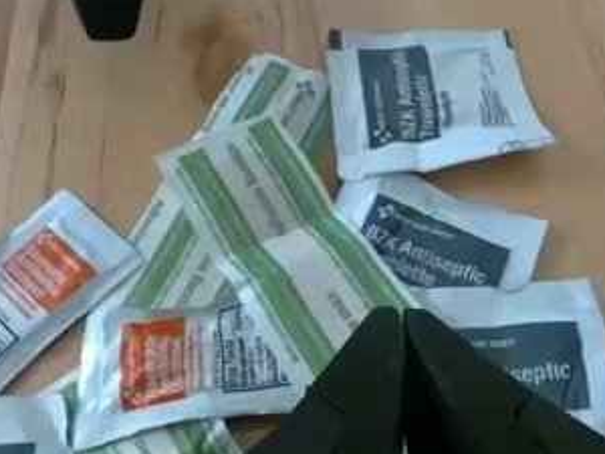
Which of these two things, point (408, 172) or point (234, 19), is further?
point (234, 19)

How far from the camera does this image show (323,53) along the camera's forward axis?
19.7cm

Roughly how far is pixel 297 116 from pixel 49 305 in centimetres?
8.1

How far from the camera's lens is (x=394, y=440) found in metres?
0.064

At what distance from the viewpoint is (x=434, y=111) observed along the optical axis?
0.180 m

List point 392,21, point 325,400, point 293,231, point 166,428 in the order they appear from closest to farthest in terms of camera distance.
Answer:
point 325,400 < point 166,428 < point 293,231 < point 392,21

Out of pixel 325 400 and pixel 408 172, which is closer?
pixel 325 400

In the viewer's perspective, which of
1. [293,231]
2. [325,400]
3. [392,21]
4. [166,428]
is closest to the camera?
[325,400]

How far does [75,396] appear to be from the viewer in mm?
149

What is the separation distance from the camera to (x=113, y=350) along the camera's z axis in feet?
0.504

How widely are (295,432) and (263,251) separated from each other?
9.9 centimetres

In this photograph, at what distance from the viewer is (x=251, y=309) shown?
155mm

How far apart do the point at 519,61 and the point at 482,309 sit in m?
0.083

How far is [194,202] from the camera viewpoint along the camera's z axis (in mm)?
172

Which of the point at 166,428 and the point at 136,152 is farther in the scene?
the point at 136,152

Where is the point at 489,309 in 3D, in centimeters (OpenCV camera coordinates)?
(4.3, 1.9, 14.9)

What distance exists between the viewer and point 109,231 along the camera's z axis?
171 mm

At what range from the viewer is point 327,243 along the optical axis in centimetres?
16.2

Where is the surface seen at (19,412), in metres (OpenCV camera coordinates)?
(-0.062, 0.041, 0.148)

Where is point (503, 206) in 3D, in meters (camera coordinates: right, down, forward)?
(0.052, -0.005, 0.167)

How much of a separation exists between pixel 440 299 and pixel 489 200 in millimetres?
33

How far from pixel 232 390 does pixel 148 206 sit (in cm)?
5.6

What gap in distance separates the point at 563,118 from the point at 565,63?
2.1cm
